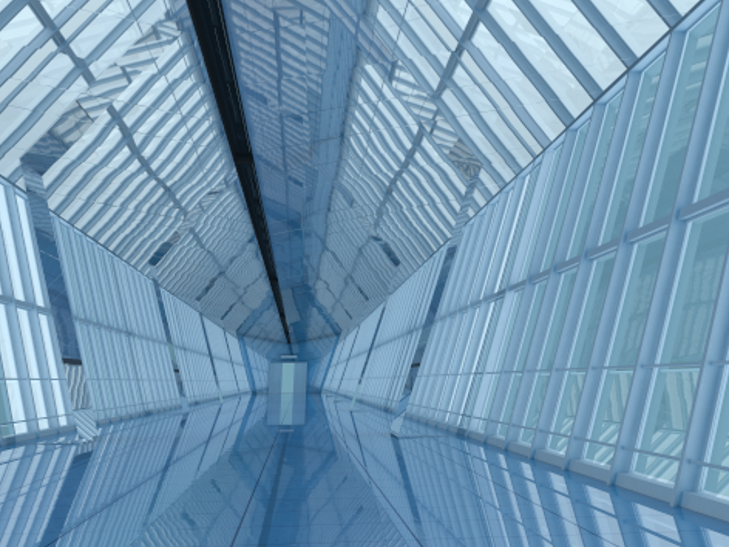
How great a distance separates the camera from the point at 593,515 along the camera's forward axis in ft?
29.6

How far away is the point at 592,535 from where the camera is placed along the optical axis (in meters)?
7.91

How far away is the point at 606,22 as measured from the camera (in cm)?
1293

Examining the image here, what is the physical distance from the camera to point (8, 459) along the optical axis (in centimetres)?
1728

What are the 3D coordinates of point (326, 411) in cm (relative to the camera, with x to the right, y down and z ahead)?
(-100, 380, 4059)

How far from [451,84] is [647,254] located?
1308cm

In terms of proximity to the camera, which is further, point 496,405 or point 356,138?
point 496,405

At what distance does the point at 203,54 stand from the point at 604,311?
487 cm

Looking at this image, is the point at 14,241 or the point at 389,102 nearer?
the point at 389,102

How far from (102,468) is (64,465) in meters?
0.88

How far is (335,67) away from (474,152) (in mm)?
7984

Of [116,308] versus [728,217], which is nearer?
[728,217]

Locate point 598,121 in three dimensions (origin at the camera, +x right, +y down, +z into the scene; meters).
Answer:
(3.18, -2.01, 17.84)

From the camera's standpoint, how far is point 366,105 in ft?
49.6

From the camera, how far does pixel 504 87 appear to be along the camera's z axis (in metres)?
15.5

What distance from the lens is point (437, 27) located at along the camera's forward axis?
11.9 metres

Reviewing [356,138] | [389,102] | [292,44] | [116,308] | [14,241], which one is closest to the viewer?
[292,44]

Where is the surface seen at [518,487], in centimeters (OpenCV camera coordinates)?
(128, 170, 1143)

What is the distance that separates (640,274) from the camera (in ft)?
87.1

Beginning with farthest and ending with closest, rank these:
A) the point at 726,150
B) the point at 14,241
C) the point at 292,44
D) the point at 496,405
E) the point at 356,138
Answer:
the point at 726,150, the point at 14,241, the point at 496,405, the point at 356,138, the point at 292,44

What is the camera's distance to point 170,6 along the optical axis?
1017cm

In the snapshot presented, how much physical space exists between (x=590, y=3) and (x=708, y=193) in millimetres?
16683

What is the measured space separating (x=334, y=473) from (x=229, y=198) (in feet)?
28.8
